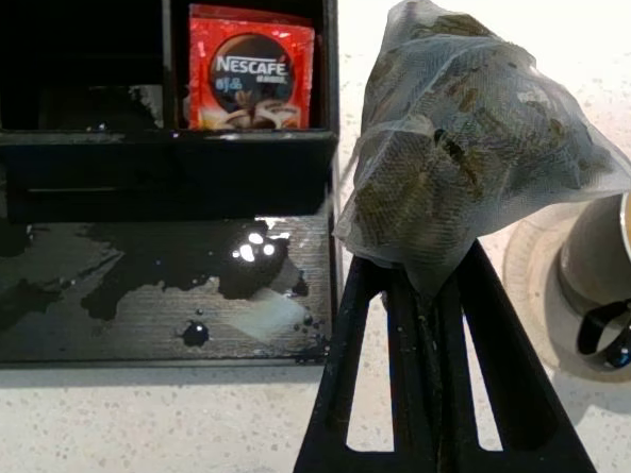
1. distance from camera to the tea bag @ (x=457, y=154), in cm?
11.1 cm
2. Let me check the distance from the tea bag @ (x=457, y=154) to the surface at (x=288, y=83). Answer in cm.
27.4 cm
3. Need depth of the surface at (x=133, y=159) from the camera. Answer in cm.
34.9 cm
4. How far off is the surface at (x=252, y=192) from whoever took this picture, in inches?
15.4 in
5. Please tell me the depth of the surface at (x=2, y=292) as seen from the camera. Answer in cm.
36.5 cm
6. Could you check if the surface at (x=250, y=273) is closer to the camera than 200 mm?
no
